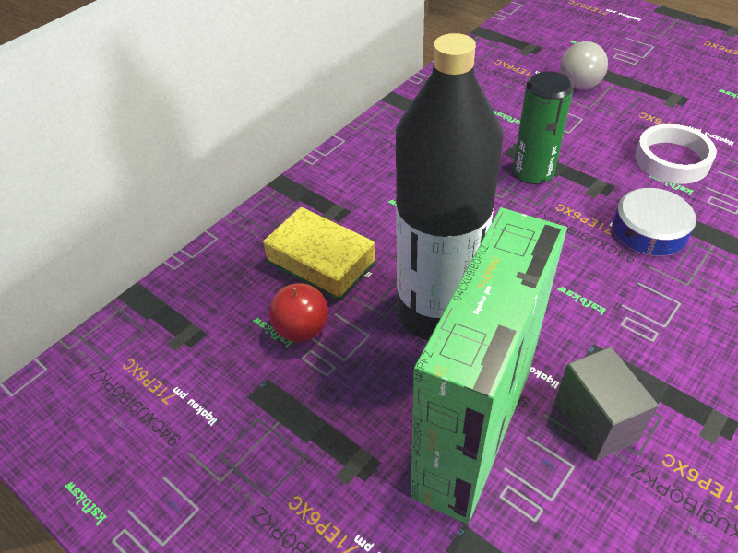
1. Looking at this photo, is the sponge at (320, 252) farther from the camera than the ball at (584, 64)? Yes or no?
No
2. Looking at this photo, is the can at (653, 221) farther from the camera than pixel (422, 277)? Yes or no?
Yes
3. Looking at this photo, is pixel (503, 55) farther from the camera than pixel (631, 223)? Yes or no?
Yes
